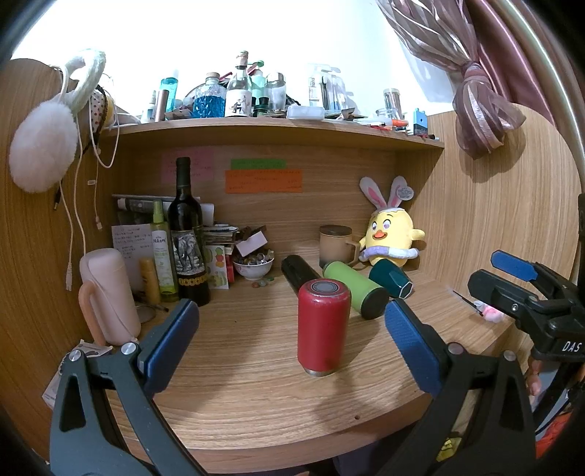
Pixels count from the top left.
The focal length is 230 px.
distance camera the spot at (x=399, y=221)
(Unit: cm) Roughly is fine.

56 centimetres

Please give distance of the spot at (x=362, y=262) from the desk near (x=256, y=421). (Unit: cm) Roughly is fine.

56 centimetres

